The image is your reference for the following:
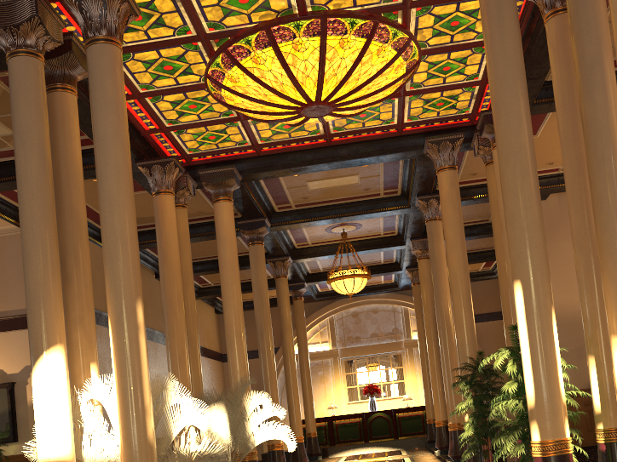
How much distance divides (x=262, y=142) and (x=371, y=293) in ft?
52.4

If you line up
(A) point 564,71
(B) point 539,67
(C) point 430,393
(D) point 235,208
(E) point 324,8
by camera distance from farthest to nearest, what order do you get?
(C) point 430,393
(D) point 235,208
(B) point 539,67
(E) point 324,8
(A) point 564,71

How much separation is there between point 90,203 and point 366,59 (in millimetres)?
7638

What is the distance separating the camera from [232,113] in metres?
12.0

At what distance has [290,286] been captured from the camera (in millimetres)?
24504

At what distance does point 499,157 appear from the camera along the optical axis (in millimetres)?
7311

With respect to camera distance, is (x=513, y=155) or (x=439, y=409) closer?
(x=513, y=155)

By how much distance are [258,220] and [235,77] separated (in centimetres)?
666

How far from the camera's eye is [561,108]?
8.19 meters

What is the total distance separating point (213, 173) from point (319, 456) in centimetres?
1290

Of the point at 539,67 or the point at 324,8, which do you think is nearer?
the point at 324,8

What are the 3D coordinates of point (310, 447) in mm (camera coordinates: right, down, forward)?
(157, 6957, 23262)

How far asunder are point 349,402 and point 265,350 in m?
12.9

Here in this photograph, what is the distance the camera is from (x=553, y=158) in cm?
1596

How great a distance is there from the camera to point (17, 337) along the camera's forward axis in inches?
631

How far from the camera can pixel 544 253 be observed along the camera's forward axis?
6976 millimetres

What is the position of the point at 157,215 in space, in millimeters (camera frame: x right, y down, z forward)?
(-2494, -230, 12525)

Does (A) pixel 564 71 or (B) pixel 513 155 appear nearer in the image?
(B) pixel 513 155

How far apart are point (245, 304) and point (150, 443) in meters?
21.8

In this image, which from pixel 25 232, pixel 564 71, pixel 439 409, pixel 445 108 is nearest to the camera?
pixel 25 232

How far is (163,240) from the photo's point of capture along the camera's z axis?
12389 millimetres

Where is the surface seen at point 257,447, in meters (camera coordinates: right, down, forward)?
(-1.89, 8.39, 28.09)

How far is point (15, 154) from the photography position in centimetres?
776
